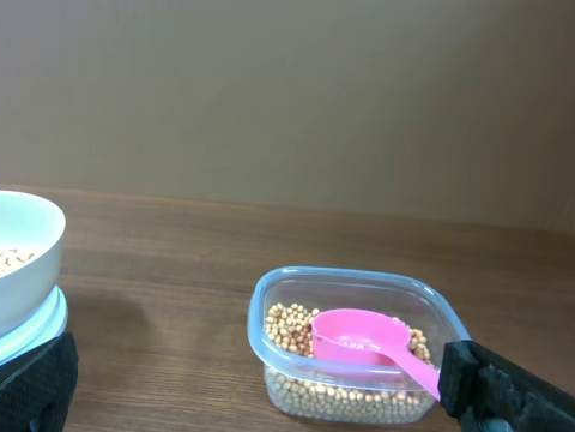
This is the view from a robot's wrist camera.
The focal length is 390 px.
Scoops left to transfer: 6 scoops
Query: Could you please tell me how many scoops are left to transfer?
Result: There are 6 scoops left to transfer.
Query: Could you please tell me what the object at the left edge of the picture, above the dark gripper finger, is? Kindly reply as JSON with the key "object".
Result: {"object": "white bowl"}
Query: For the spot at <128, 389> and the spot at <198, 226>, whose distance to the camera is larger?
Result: The spot at <198, 226>.
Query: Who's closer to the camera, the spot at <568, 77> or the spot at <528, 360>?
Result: The spot at <528, 360>.
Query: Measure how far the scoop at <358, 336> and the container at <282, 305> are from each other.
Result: 0.069 meters.
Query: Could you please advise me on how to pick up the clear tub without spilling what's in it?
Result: Please grip it firmly by opposite sides and keep it level as you lift it slowly.
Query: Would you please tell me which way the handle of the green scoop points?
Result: The scoop is pink; its handle points lower right.
